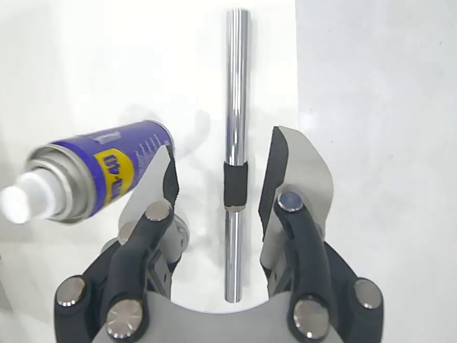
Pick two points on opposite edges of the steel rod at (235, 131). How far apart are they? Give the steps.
Physical span ≈ 22.3 cm
Edges: (234, 302), (237, 8)
Span in the image = √((237 - 234)² + (302 - 8)²) = 294 px
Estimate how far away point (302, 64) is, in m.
0.712
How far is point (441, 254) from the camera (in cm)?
69.7
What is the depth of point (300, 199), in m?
0.085
